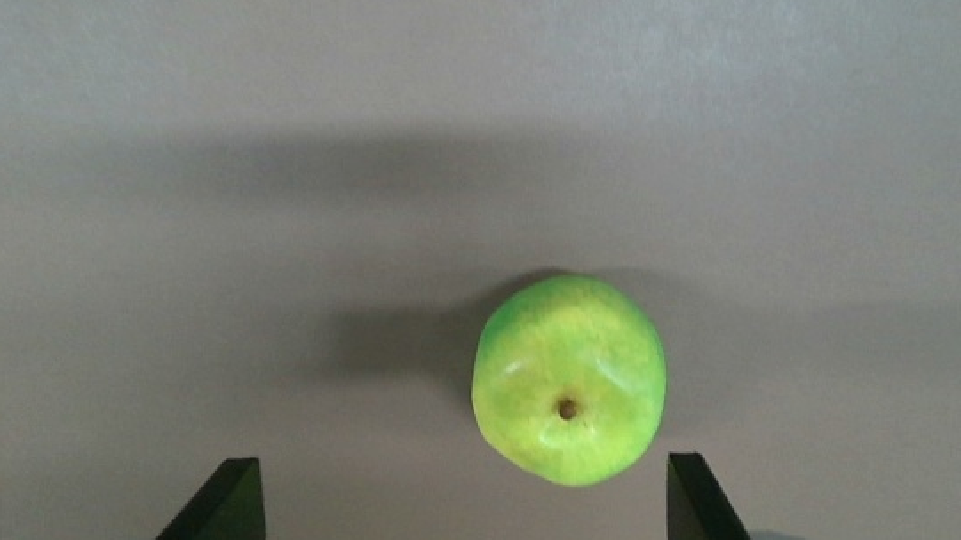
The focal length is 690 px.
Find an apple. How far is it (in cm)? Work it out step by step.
Position in the image: (571, 381)
Opposite edges: (569, 276), (569, 485)
Size in pixels = 485 - 276 = 209 px
Physical size ≈ 8.1 cm
Depth = focal length · physical size / size in pixels = 690 · 8.1 / 209 = 26.7 cm
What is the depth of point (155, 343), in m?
0.33
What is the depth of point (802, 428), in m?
0.32
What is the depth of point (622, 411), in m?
0.25
